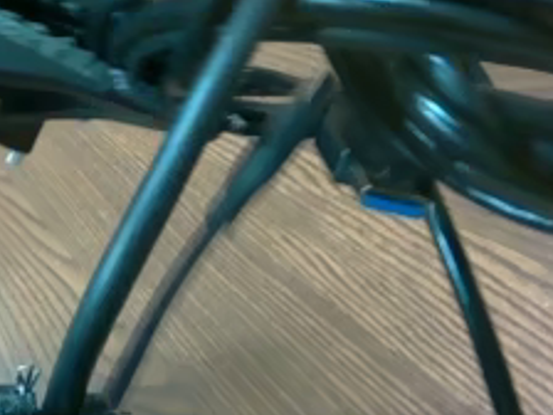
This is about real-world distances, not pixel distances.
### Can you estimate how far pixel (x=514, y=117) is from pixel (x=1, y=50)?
9.3 cm

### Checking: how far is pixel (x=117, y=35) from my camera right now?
15.3 cm

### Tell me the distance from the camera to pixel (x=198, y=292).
49.6 cm

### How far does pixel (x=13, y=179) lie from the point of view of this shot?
70.8 cm

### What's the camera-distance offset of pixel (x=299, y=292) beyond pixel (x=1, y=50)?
30.7 cm

